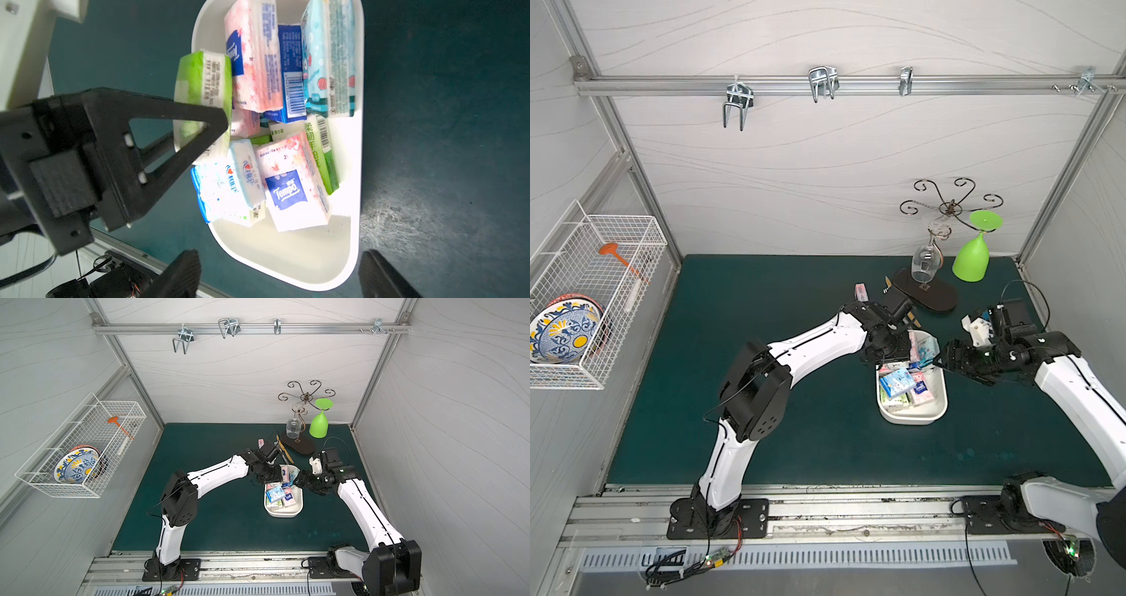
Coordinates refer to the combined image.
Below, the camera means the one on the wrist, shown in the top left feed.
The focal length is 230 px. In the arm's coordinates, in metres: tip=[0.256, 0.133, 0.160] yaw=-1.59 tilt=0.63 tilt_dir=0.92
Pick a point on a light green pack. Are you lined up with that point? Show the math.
Light green pack: pixel (202, 80)
Going straight down, the gripper lands at: (357, 178)
Offset right in the image ≈ -0.092 m
Offset up in the image ≈ 0.082 m
Image right, in the arm's axes = (cos(yaw), sin(yaw)) = (cos(-1.59), sin(-1.59)) = (-0.019, -1.000)
Image up, in the arm's axes = (-sin(yaw), cos(yaw)) = (1.000, -0.019)
Move = offset right × image right + offset up × image up = -0.092 × (-0.019, -1.000) + 0.082 × (1.000, -0.019) = (0.084, 0.090) m
New position = tip + move = (0.256, 0.133) + (0.084, 0.090) = (0.340, 0.223) m
Length of the move = √(0.084² + 0.090²) = 0.123 m
Lined up (within 0.02 m)? 0.123 ≥ 0.02, so no
